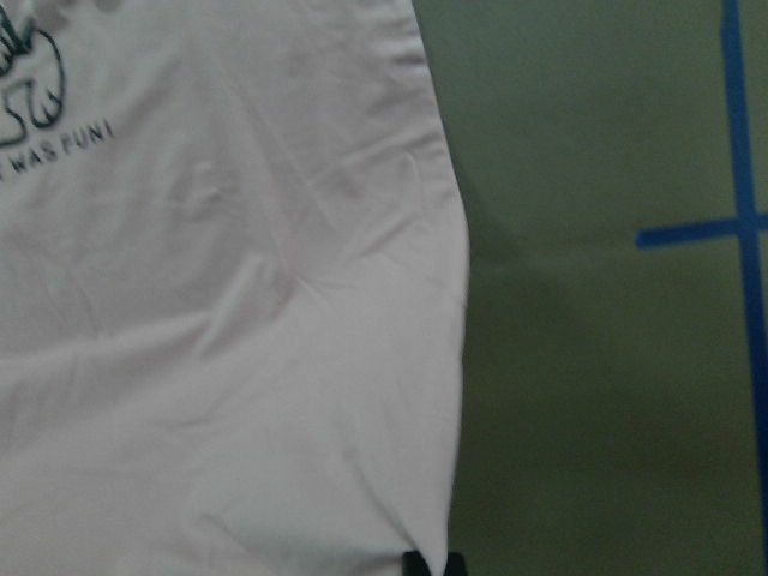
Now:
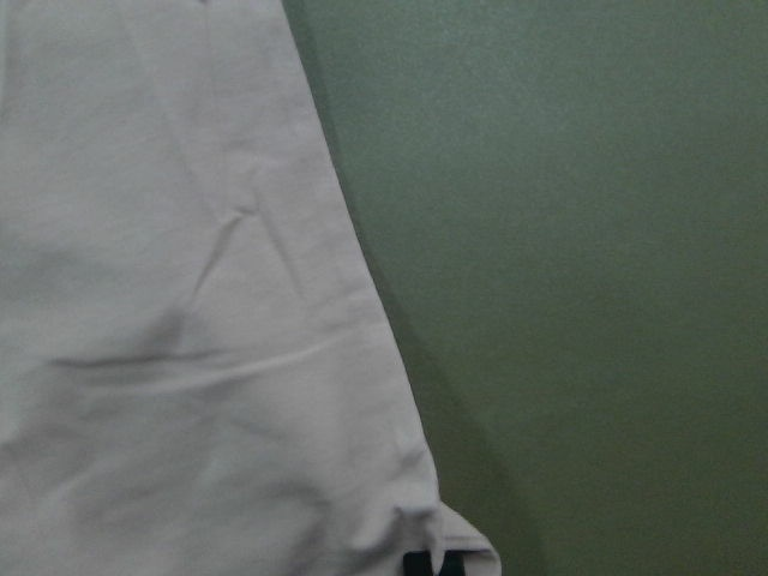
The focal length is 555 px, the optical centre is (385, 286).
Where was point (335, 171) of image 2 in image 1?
out of view
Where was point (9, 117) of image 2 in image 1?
out of view
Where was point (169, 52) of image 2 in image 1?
out of view
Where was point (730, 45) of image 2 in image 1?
out of view
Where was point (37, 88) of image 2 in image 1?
out of view
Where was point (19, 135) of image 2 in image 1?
out of view
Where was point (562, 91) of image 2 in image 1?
out of view
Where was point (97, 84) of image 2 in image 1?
out of view
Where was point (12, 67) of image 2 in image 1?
out of view
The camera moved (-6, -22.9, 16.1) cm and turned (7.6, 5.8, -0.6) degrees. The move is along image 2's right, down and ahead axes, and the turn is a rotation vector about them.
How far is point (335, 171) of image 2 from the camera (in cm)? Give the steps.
Same point in image 1: out of view, so can't triangulate
Depth by eye ≈ 16.6 cm
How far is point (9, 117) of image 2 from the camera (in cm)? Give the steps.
Same point in image 1: out of view, so can't triangulate
Depth by eye ≈ 16.0 cm
